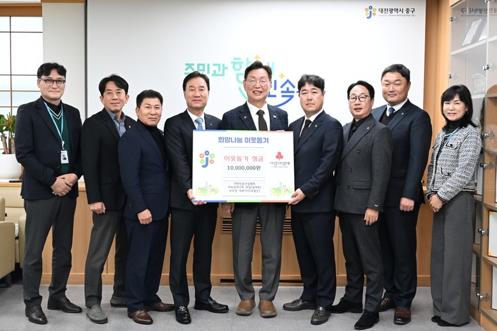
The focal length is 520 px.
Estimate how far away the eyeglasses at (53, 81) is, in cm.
366.0
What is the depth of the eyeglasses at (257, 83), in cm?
356.1
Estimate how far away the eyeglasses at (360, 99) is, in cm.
346.1
